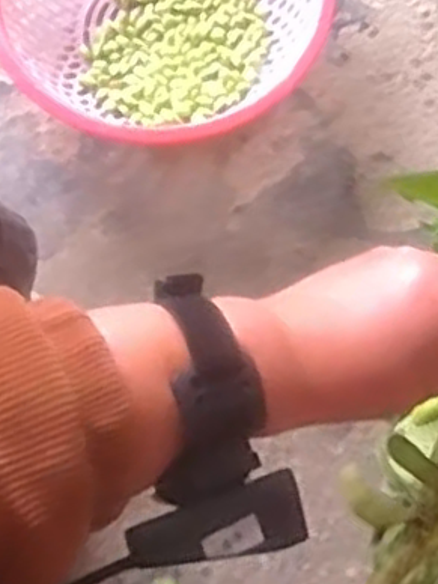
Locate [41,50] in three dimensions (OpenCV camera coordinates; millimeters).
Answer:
(-156, -210, 799)

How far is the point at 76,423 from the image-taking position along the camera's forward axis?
33.8 cm

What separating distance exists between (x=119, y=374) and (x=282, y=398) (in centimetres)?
7.2

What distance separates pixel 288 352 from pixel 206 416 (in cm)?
4.2

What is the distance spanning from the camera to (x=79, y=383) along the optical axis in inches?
13.50

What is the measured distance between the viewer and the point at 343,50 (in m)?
0.815

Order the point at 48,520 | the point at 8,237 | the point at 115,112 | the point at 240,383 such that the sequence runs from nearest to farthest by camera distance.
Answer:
1. the point at 48,520
2. the point at 240,383
3. the point at 8,237
4. the point at 115,112

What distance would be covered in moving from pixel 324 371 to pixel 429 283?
0.195ft

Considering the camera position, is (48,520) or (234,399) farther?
(234,399)

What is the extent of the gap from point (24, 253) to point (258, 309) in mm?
237

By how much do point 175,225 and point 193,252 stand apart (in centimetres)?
2.8

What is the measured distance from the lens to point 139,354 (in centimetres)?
36.9

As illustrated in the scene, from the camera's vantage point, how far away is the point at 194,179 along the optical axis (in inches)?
31.01

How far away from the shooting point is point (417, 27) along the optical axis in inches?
32.22

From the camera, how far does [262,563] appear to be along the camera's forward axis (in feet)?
2.364

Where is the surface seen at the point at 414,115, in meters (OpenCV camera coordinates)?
(0.169, -0.152, 0.800)

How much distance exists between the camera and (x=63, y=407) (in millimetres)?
338

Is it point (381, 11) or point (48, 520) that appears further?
point (381, 11)

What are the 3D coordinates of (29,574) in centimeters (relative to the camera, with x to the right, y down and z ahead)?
(-6.9, 10.0, 36.1)

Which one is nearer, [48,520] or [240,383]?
[48,520]

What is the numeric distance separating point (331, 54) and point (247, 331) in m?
0.491

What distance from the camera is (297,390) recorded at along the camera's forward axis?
0.392m

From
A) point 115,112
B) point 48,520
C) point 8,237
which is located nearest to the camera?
point 48,520
